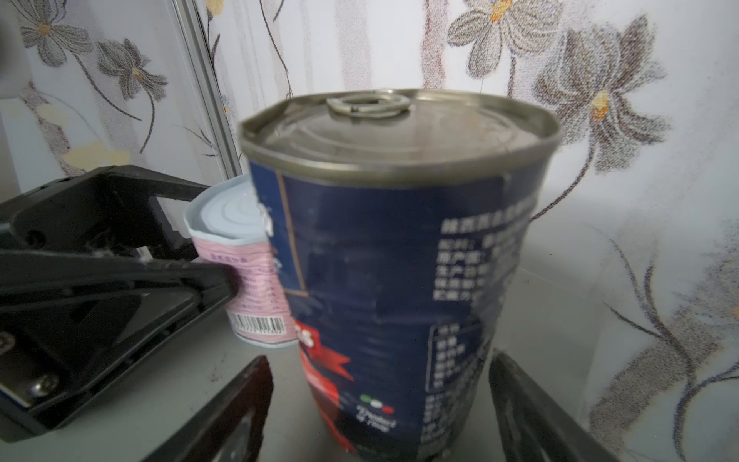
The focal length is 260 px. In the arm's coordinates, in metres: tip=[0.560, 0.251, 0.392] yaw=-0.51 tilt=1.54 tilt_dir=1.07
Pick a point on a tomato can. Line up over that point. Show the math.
Tomato can: at (399, 260)
Spot straight below the gripper: (377, 415)
Error right in the image ≈ 0.005 m
Error up in the image ≈ -0.020 m (measured in the arm's xy plane; from this camera angle, the point appears above the landing spot)
Image right, in the arm's axes = (cos(yaw), sin(yaw)) = (cos(-0.51), sin(-0.51)) = (0.873, -0.488)
Image up, in the arm's axes = (-sin(yaw), cos(yaw)) = (0.488, 0.873)
Move = error right × image right + error up × image up = 0.005 × (0.873, -0.488) + (-0.020) × (0.488, 0.873) = (-0.005, -0.020) m
New position = tip + move = (0.560, 0.251) + (-0.005, -0.020) = (0.555, 0.231) m
Distance to move = √((-0.005)² + (-0.020)²) = 0.021 m
Lined up before moving (within 0.02 m)? 0.021 ≥ 0.02, so no
